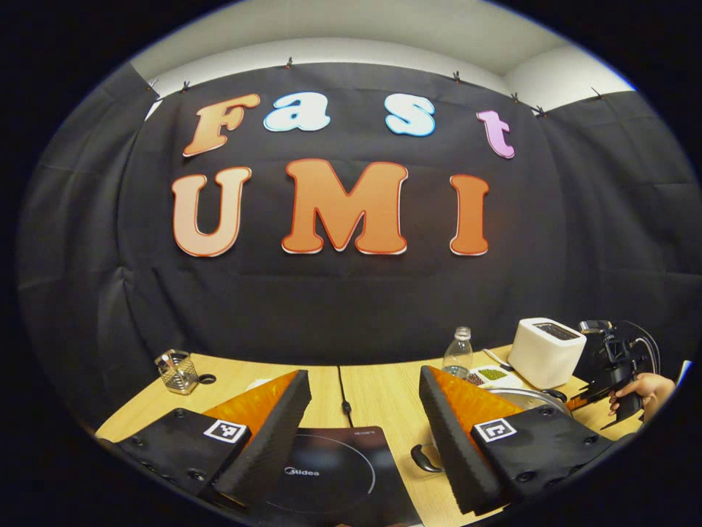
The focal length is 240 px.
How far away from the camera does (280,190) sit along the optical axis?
22.28 inches

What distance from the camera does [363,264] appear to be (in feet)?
1.94

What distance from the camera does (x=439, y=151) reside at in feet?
1.96

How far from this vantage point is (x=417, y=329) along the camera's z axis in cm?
64.0

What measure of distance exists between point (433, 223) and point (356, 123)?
42.3 cm

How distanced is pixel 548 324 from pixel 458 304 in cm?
29.5

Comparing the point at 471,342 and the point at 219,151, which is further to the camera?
the point at 471,342

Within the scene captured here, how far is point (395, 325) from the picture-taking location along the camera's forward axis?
0.63 meters

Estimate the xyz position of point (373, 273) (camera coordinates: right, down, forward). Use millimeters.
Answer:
(58, 29, 597)

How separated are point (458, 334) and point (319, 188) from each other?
50.9 centimetres

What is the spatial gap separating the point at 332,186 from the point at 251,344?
0.58 m

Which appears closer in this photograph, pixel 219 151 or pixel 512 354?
pixel 512 354

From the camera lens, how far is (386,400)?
440mm

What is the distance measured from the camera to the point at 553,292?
646mm

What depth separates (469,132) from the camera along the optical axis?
60.4 centimetres

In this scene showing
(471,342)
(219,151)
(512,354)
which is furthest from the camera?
(471,342)

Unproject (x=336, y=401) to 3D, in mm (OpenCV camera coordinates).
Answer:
(-37, 354, 438)
